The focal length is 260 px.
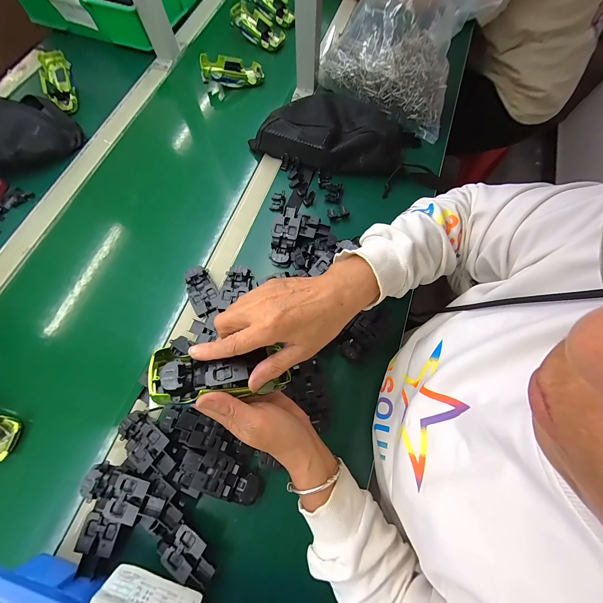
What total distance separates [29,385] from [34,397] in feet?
0.074

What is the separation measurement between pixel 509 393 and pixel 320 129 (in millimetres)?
478

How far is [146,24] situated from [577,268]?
876 mm

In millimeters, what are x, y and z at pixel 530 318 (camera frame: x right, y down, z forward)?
(178, 13, 205)

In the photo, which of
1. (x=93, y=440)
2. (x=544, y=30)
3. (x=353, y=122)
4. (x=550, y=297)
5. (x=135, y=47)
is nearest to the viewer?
(x=550, y=297)

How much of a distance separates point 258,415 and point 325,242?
0.292 meters

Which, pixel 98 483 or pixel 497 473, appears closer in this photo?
pixel 497 473

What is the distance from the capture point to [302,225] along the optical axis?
1.462 feet

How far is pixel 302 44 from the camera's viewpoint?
0.514m

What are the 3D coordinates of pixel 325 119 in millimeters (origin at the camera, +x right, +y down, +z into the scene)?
(43, -325, 469)

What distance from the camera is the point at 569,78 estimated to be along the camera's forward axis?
763 millimetres

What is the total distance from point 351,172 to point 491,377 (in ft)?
1.381

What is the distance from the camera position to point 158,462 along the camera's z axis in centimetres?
32.4

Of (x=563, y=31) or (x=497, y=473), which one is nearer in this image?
(x=497, y=473)

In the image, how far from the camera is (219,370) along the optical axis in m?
0.248

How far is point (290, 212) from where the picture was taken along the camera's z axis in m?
0.446

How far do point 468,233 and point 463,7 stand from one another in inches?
21.56

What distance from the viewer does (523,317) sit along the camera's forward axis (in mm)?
212

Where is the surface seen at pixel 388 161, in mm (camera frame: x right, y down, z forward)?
(158, -255, 477)

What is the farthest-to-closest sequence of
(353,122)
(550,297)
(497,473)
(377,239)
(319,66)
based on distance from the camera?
(319,66) > (353,122) > (377,239) > (550,297) > (497,473)

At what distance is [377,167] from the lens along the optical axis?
1.564ft

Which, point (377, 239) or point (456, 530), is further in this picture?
point (377, 239)

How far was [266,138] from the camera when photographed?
0.488 meters
